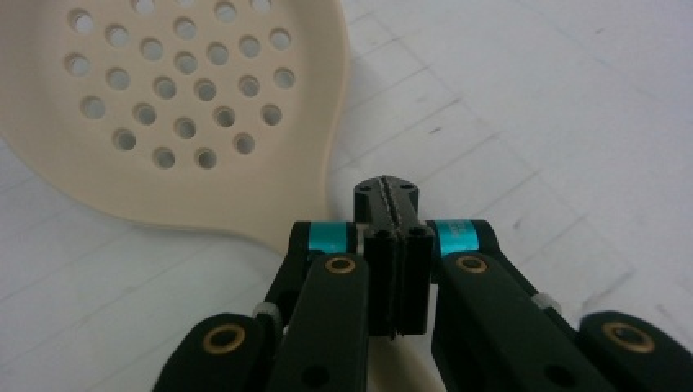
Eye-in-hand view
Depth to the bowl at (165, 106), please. 94 mm
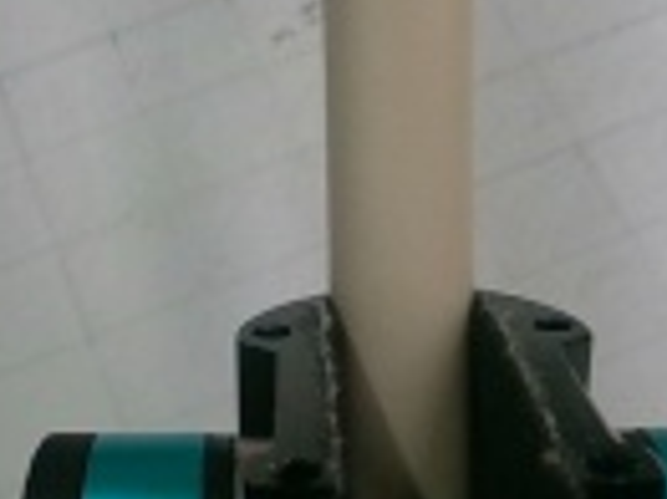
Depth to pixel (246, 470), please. 77 mm
